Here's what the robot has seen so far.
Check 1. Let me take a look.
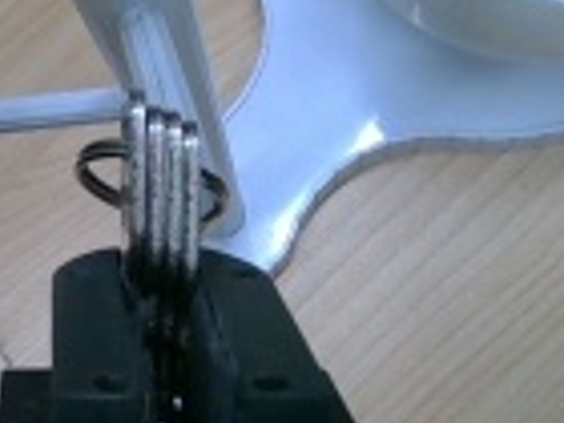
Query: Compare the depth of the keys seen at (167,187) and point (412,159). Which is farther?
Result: point (412,159)
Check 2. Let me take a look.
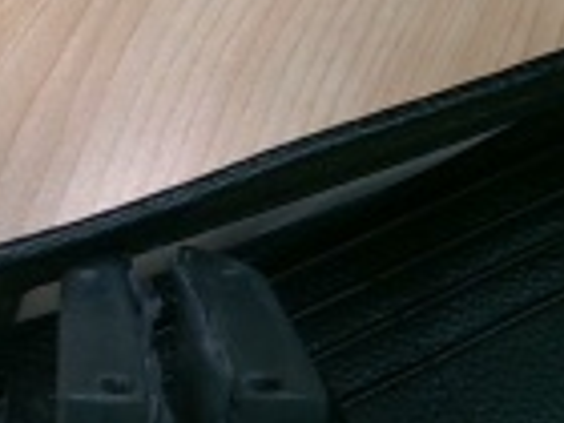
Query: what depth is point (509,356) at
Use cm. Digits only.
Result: 19.5
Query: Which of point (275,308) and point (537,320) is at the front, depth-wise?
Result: point (275,308)
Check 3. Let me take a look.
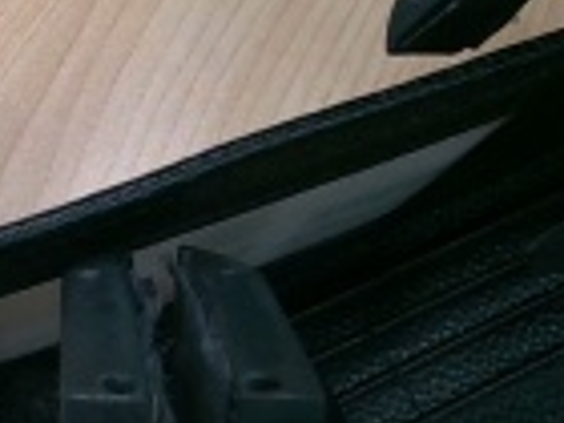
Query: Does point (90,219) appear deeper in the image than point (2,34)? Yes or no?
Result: no
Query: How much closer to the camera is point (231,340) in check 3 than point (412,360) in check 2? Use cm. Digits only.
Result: 10.4
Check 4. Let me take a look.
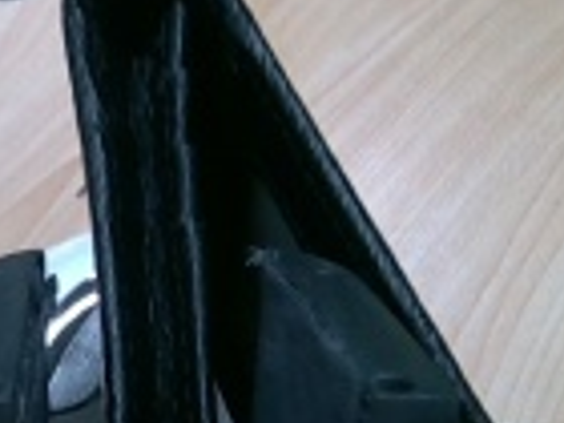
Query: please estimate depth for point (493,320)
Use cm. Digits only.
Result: 34.0
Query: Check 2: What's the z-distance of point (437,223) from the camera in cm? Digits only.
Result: 20.7
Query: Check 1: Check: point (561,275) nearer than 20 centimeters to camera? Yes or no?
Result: no
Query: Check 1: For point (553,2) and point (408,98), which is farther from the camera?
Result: point (408,98)
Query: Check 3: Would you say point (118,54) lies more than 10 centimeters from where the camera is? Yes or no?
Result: yes
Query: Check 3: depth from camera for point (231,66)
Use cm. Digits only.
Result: 23.3
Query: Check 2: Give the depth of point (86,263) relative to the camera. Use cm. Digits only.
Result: 9.9
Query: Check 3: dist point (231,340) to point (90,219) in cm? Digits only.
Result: 2.0
